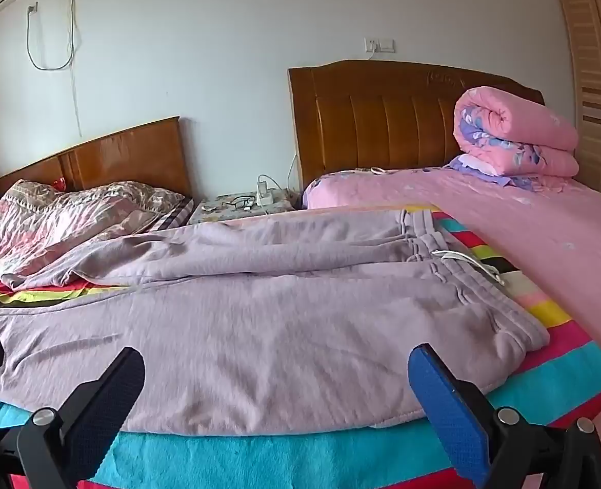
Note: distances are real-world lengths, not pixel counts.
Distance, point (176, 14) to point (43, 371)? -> 182.6 centimeters
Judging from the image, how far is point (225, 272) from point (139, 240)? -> 23.0 centimeters
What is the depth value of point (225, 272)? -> 42.9 centimeters
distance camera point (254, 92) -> 156.2 centimeters
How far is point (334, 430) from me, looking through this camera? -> 20.5 centimeters
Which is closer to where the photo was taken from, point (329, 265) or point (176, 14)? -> point (329, 265)
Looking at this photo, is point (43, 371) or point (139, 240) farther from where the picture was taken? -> point (139, 240)
